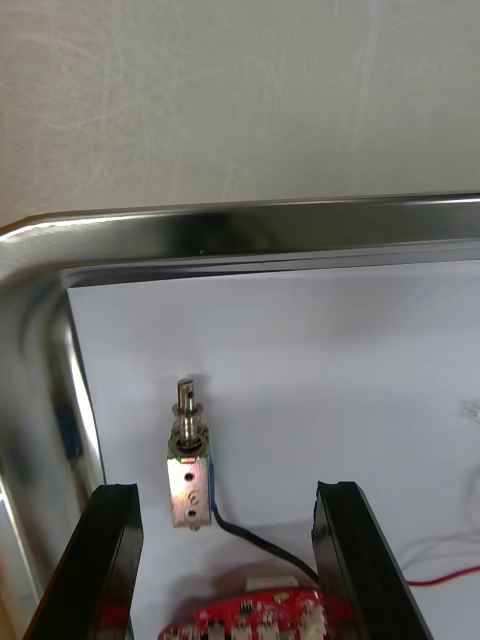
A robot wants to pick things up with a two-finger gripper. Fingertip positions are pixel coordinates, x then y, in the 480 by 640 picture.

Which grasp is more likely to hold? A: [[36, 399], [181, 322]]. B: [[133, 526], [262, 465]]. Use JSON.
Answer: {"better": "B", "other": "misses"}

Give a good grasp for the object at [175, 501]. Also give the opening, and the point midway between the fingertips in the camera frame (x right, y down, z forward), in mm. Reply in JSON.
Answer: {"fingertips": [[136, 454], [239, 445]], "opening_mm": 35, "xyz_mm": [-14, 48, 134]}

